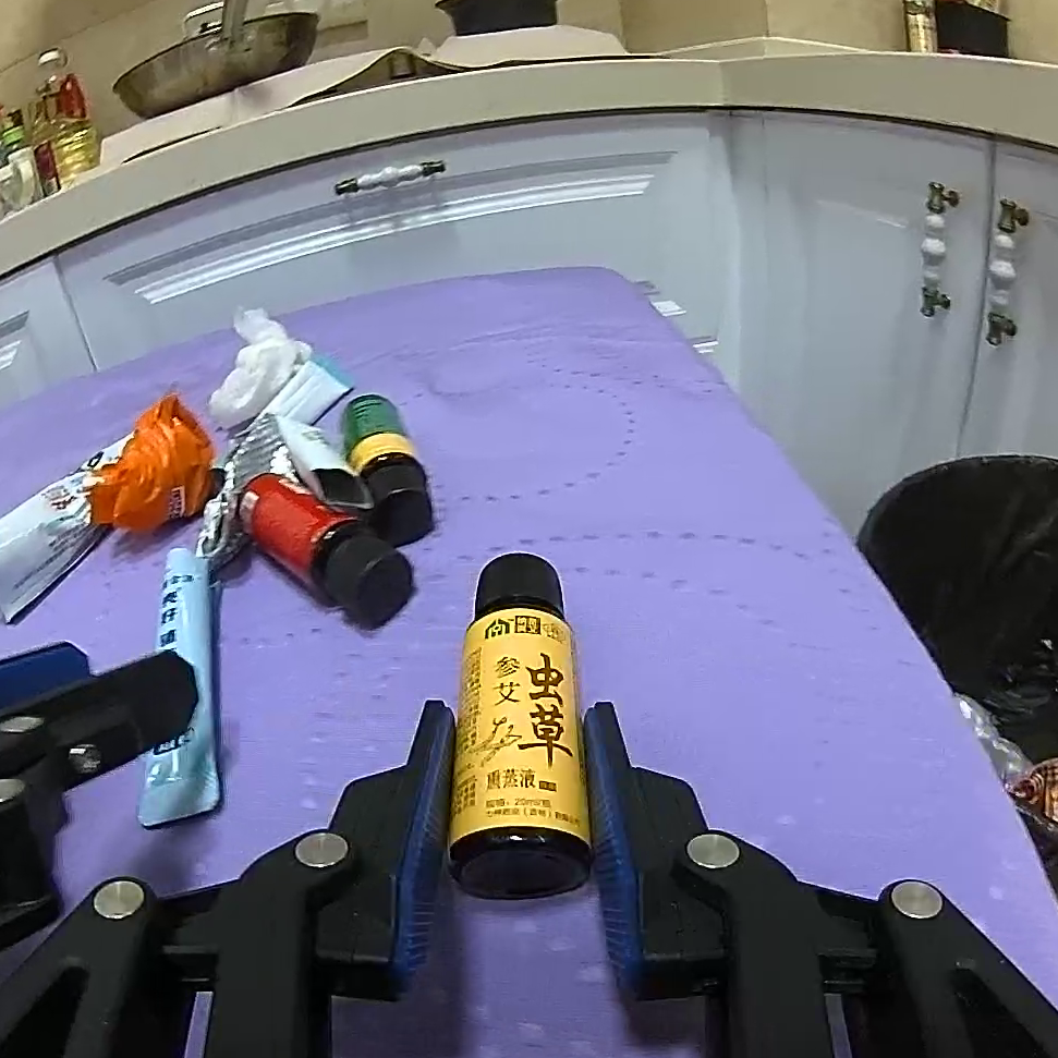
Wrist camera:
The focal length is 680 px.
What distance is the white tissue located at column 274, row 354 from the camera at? Close to 11.2 inches.
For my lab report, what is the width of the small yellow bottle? I'd put it at 0.8 inches.
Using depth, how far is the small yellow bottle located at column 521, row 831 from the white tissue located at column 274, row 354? Roughly 10.1 inches in a straight line.
